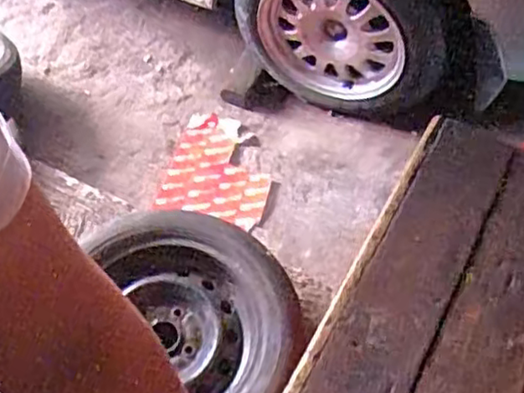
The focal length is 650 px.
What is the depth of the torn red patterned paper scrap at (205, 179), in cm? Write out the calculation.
Edge pixels: (170, 158), (272, 183)
True size ≈ 29.2 cm
Apparent size = sqrt((272 - 170)^2 + (183 - 158)^2) = 105 px
Distance from the camera = focal length * true size / apparent size = 650 * 29.2 / 105 = 180.8 cm
